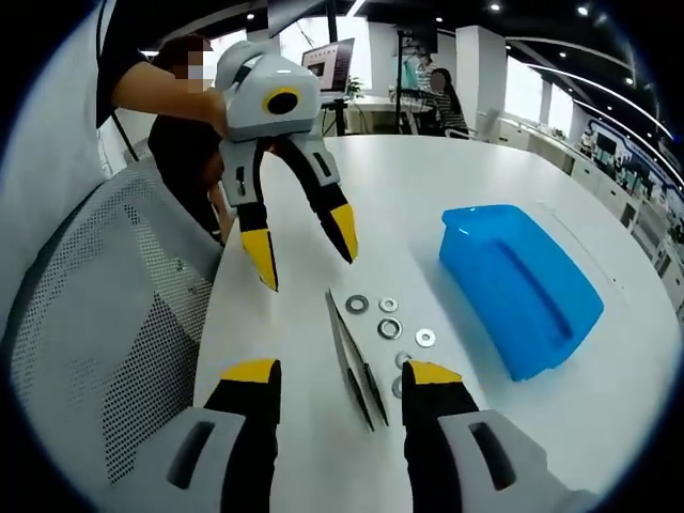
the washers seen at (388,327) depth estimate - 17 cm
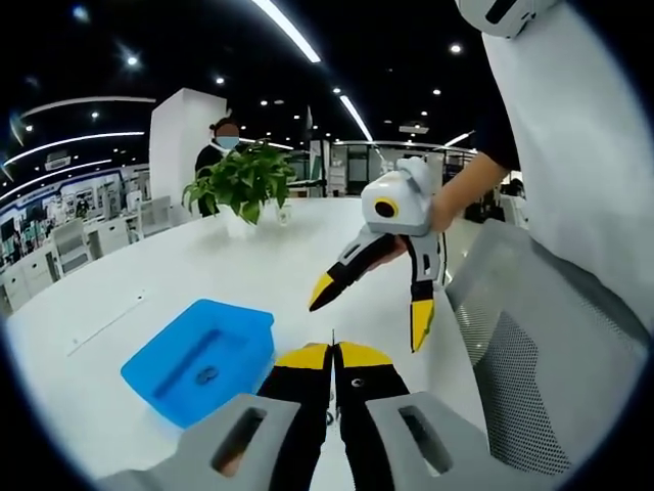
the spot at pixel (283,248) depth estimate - 61 cm
